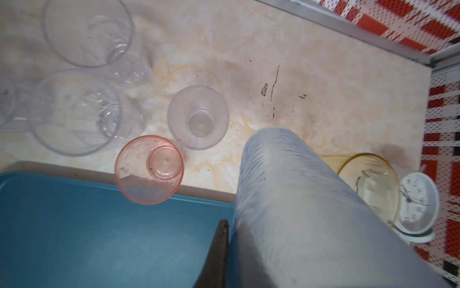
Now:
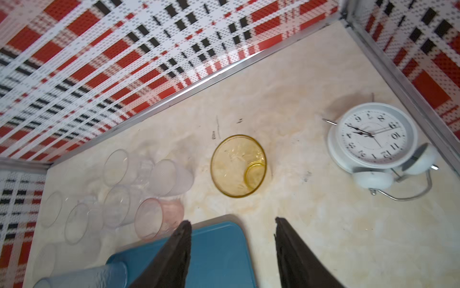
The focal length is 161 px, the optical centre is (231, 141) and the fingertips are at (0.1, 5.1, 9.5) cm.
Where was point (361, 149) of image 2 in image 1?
[400, 210]
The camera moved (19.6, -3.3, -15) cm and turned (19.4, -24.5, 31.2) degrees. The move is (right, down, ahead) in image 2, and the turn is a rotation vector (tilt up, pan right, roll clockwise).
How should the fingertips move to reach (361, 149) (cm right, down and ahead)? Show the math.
Same point in image 1: (400, 210)
Lens distortion: small
Corrected for the turn = (400, 210) rotated by (-19.4, 24.5, -31.2) degrees = (876, 119)
Shift in x = 876 - 361 = 515 px
Pixels from centre = 876 - 231 = 645 px
Depth = (focal length * move right - pixels from centre * move ahead) / shift = (161 * 19.6 - 645 * (-15)) / 515 = (3155.6 - (-9675)) / 515 = 12830.6 / 515 = 24.9 cm
Right of the camera = (x - centre x) * depth / focal length = (361 - 231) * 24.9 / 161 = 20.1 cm
Down from the camera = (y - centre y) * depth / focal length = (149 - 141) * 24.9 / 161 = 1.2 cm
From the fingertips = (right, down, depth) - fingertips = (20.1, 1.2, 24.9) - (0.1, 5.1, 9.5) = (20.0, -3.9, 15.4) cm
Would closing now pinch that exact spot? no
